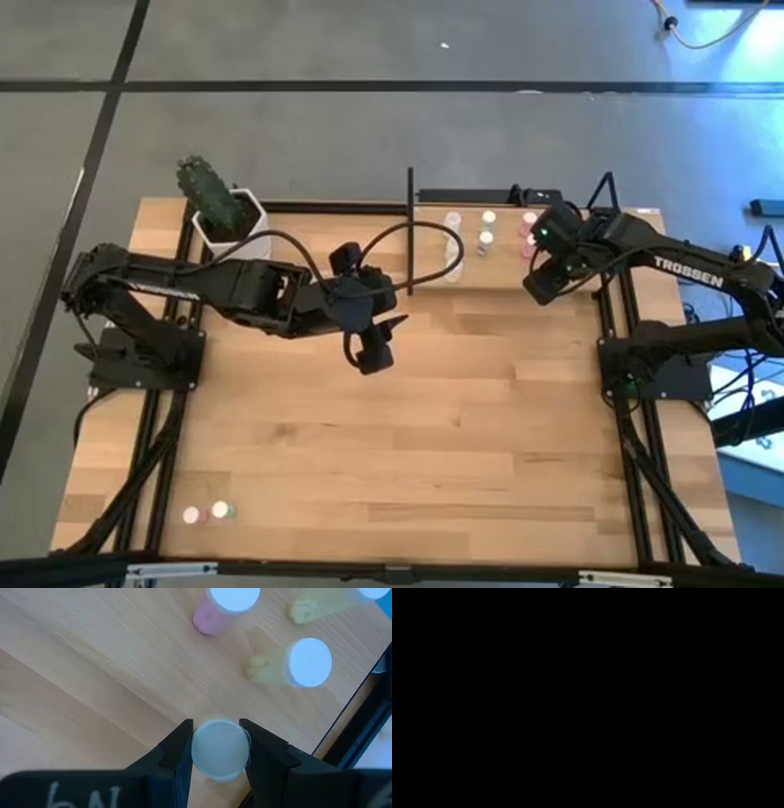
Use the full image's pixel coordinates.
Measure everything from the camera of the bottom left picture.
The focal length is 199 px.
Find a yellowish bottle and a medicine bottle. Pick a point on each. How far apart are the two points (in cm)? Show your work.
Yellowish bottle: pixel (293, 663), depth: about 10.4 cm
Medicine bottle: pixel (220, 748), depth: about 9.0 cm
Offset in the image plane: about 5.8 cm
Depth offset = 10.4 - 9.0 = 1.4 cm
Straight-line distance = sqrt(offset in the image plane^2 + depth offset^2) = sqrt(5.8^2 + 1.4^2) = 6.0 cm
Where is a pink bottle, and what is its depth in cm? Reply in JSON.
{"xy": [222, 606], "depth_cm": 9.5}
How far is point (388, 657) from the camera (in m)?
0.212
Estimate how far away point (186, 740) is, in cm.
8.1
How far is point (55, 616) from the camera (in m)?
0.136
